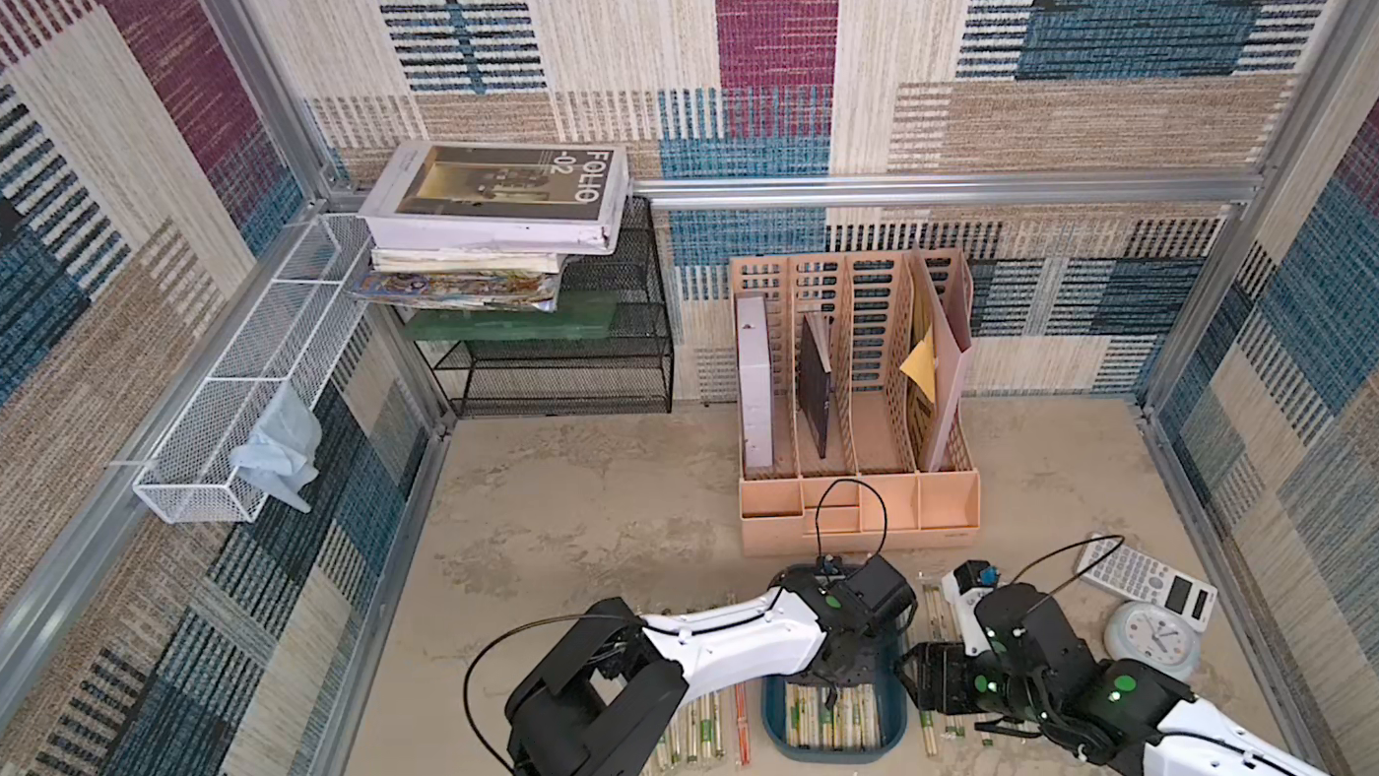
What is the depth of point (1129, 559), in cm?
102.9
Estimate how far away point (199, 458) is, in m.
0.704
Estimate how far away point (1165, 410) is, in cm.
124.9
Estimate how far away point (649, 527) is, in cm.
108.9
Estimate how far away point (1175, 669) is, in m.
0.914
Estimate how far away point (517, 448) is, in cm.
119.2
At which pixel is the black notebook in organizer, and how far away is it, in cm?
(815, 371), 103.6 cm
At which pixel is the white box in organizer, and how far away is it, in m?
(753, 314), 1.058 m
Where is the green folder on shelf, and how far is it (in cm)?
(567, 322), 96.4 cm
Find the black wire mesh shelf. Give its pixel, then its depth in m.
(630, 372), 1.221 m
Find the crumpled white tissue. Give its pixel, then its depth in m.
(277, 458), 0.673 m
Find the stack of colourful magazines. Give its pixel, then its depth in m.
(457, 280), 0.843 m
